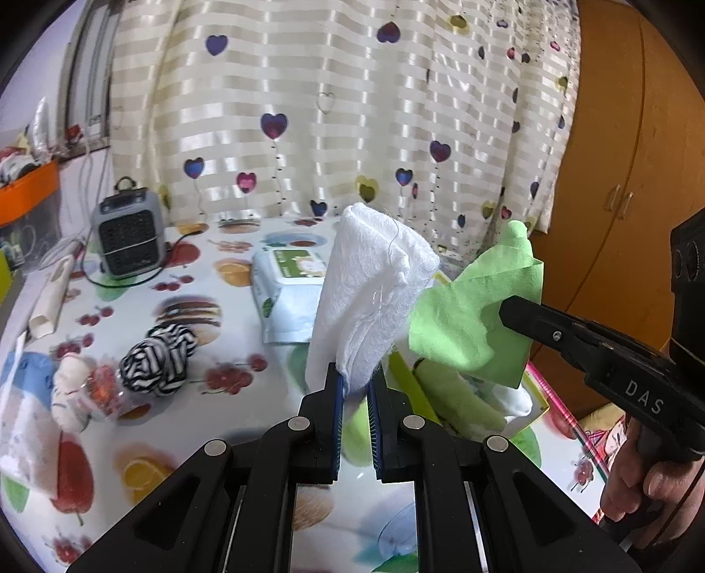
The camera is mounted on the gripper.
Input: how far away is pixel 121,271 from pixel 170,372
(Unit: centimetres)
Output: roughly 23.8 cm
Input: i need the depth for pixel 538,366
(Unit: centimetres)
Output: Somewhere near 90.6 cm.
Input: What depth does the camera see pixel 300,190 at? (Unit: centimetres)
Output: Maybe 61.4 cm.
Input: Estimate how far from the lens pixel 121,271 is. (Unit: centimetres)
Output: Close to 31.0 cm.
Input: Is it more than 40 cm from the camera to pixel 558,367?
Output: yep
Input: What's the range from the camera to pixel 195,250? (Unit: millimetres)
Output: Its depth is about 425 mm.
